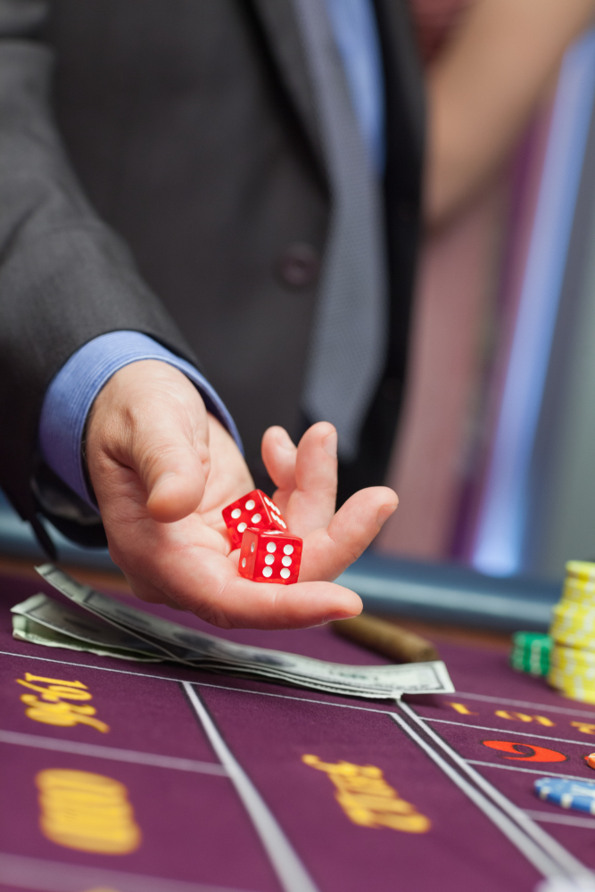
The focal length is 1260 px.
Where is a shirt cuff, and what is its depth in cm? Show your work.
Location: (86, 390)
Edge pixels: (39, 436), (177, 356)
Span in the image = √((177 − 39)² + (436 − 356)²) = 160 px
Actual span ≈ 5.7 cm
Distance from the camera = focal length × actual span ÷ span in the image = 1260 × 5.7 ÷ 160 = 44.9 cm
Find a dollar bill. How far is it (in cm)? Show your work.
Location: (251, 656)
Edge pixels: (40, 574), (450, 692)
Span in the image = √((450 − 40)² + (692 − 574)²) = 427 px
Actual span ≈ 14.7 cm
Distance from the camera = focal length × actual span ÷ span in the image = 1260 × 14.7 ÷ 427 = 43.4 cm
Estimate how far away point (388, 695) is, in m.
0.417
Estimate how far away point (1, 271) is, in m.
0.490
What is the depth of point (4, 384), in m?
0.473
